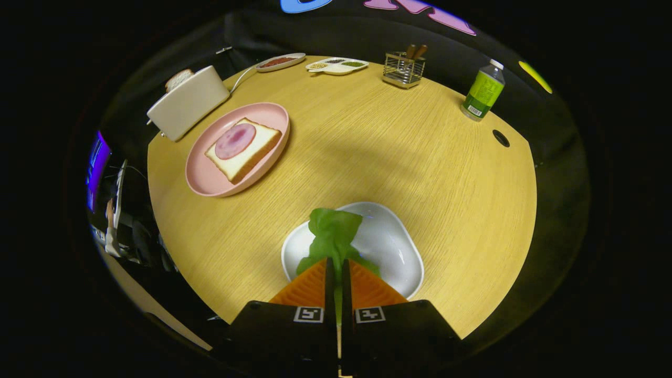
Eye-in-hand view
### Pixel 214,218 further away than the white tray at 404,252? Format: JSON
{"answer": true}

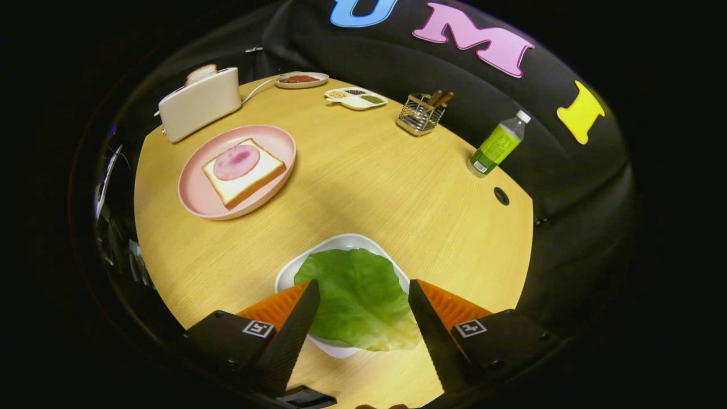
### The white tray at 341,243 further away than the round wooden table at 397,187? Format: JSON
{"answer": false}

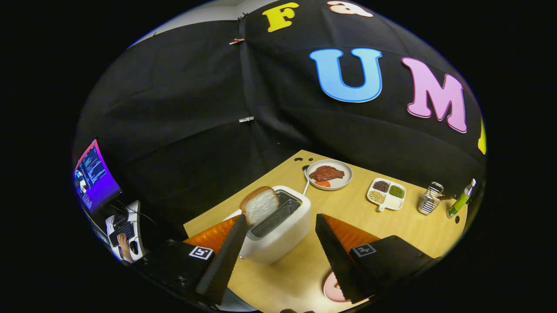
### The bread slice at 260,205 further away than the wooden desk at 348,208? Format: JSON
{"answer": false}

